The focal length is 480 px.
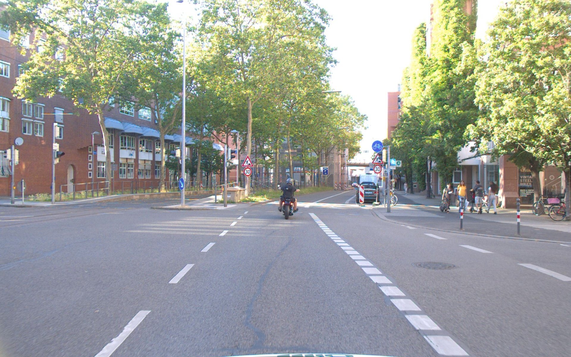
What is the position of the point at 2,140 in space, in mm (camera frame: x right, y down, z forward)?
(-27364, -3187, 45741)

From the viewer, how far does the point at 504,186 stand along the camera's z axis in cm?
2848

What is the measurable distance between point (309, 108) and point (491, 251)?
151 feet

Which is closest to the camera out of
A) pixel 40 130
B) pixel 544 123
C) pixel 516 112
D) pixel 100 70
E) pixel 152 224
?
pixel 152 224

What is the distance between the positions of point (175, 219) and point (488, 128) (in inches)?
587

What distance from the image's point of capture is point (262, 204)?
29605 millimetres

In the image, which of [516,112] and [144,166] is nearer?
[516,112]

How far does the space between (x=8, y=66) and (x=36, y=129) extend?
7392mm

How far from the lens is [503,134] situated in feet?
71.3

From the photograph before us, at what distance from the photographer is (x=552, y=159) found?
2119 cm

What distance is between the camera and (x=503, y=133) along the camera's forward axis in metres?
21.6

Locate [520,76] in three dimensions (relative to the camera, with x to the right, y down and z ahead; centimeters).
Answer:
(1095, -449, 2282)

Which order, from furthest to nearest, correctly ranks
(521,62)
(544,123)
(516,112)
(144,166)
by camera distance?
1. (144,166)
2. (521,62)
3. (516,112)
4. (544,123)

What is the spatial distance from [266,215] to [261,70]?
13.0 meters

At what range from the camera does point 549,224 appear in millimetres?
18092

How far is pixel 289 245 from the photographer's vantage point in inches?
432

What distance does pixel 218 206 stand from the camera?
26.7 meters

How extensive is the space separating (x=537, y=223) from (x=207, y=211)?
13720 millimetres

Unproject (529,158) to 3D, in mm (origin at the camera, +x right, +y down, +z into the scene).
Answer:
(12537, -860, 25165)

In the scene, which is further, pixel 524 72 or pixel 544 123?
pixel 524 72

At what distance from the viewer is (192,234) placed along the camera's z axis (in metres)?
13.1

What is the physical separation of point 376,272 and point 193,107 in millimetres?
47760

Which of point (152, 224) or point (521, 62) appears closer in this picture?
point (152, 224)
